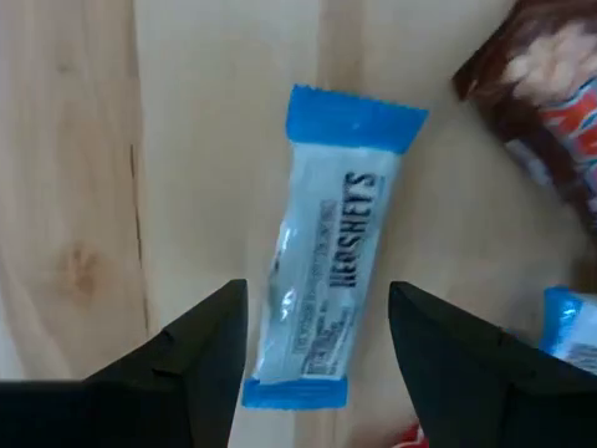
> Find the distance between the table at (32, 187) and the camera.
10.0 cm
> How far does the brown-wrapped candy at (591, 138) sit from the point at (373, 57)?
5.4 cm
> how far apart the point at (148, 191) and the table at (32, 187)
2.9 cm
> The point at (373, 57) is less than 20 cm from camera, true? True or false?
true
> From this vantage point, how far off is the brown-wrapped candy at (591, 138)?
9.5 cm
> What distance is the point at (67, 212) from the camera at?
10.3 cm
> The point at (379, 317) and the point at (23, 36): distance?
12.1 cm
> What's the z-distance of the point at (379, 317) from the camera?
12.8 cm
